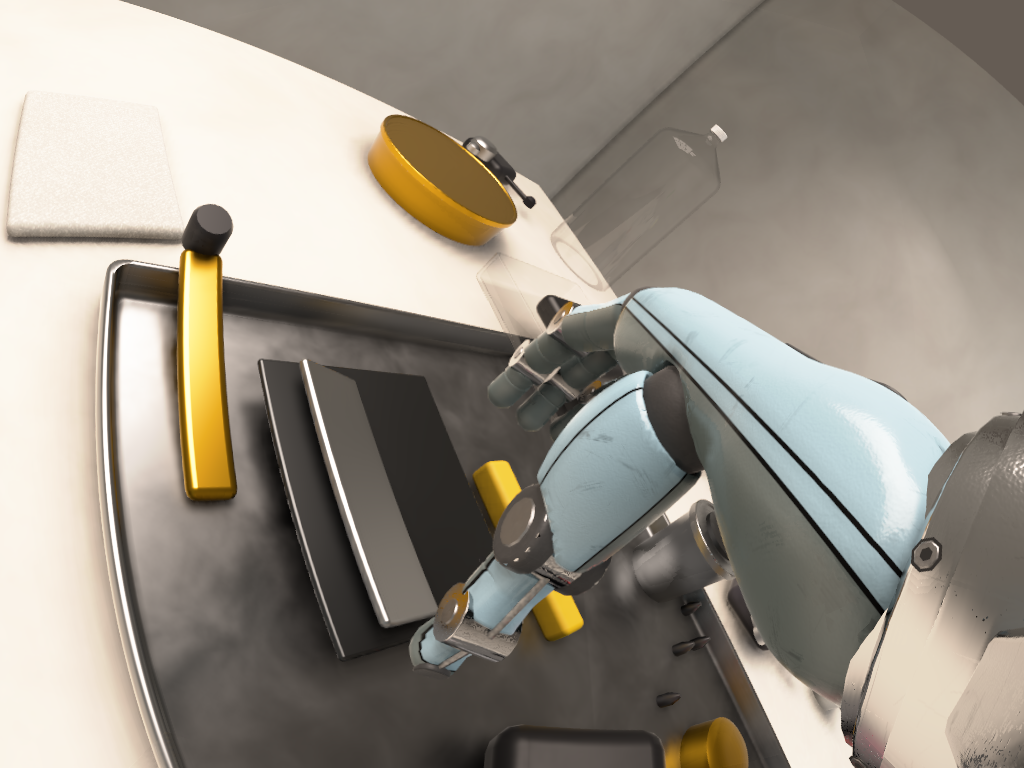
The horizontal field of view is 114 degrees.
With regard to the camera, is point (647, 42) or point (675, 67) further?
point (675, 67)

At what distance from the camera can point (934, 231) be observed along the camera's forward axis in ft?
5.181

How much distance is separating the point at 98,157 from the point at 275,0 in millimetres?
1616

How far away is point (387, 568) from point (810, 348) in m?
2.167

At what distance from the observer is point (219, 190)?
43.3 cm

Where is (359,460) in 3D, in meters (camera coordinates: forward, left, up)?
(0.313, 0.097, -0.048)

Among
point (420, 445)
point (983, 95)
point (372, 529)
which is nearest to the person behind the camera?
point (372, 529)

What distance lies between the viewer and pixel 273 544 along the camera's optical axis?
0.917ft

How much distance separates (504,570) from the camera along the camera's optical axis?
0.412 ft

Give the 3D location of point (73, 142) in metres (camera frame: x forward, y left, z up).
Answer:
(0.302, 0.389, 0.214)

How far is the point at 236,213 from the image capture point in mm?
434

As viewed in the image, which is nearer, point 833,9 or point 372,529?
point 372,529

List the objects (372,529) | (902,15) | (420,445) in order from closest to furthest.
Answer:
(372,529), (420,445), (902,15)

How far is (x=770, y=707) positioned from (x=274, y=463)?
27.21 inches

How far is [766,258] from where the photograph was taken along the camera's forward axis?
2092 mm

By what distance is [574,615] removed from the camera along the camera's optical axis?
1.246 ft

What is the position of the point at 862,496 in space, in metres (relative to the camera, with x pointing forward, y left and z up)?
(0.052, -0.043, -0.014)

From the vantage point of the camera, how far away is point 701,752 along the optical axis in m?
0.370

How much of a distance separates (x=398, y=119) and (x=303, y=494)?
0.658 metres

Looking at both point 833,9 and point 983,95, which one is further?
point 833,9

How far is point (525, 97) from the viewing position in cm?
220.2

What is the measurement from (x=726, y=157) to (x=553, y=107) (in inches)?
35.35

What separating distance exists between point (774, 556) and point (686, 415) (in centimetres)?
4.4
